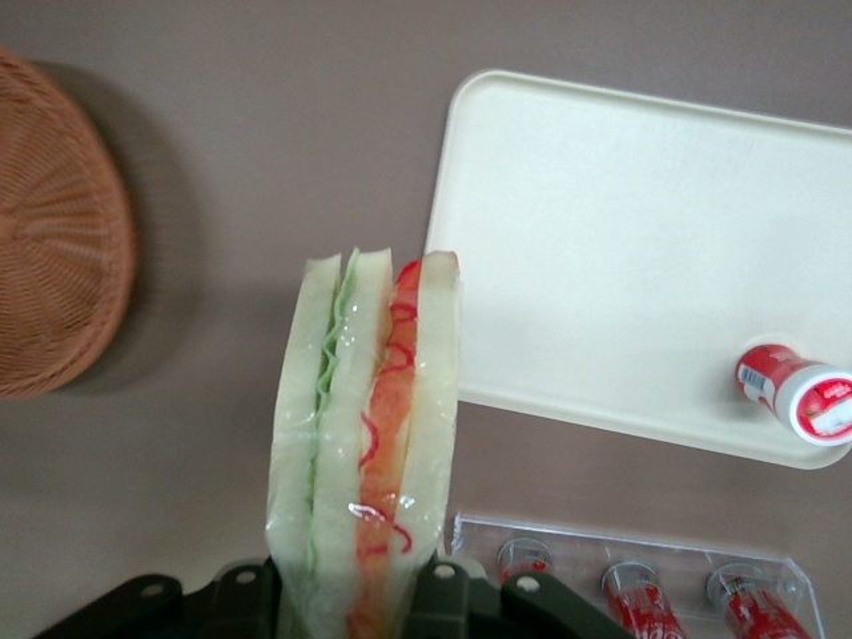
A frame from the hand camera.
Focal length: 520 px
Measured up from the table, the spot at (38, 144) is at 0.018 m.
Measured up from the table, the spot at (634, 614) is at 0.053 m.
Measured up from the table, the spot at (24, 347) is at 0.024 m.
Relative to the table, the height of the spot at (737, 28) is 0.000 m.
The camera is 0.438 m above the table.
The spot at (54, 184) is 0.019 m above the table.
